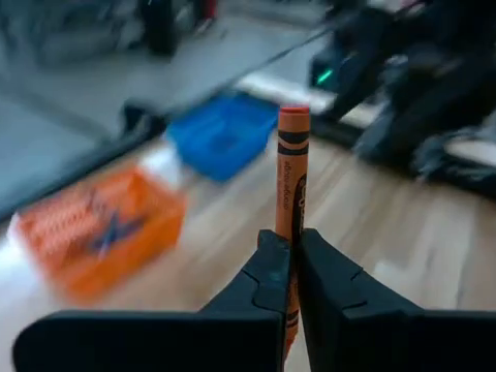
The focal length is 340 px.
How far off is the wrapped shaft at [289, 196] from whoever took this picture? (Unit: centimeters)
9.5cm
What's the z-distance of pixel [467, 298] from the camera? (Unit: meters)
0.351m
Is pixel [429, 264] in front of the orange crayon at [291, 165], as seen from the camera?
no
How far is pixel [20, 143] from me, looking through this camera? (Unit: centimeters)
220.4cm
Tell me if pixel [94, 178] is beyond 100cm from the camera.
no
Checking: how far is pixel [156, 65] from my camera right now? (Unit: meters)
3.348m
